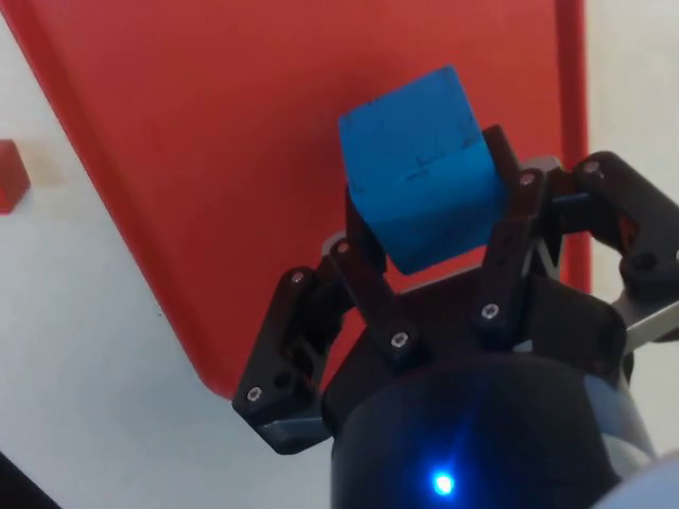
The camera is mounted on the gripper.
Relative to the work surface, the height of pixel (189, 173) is 0.00 meters.
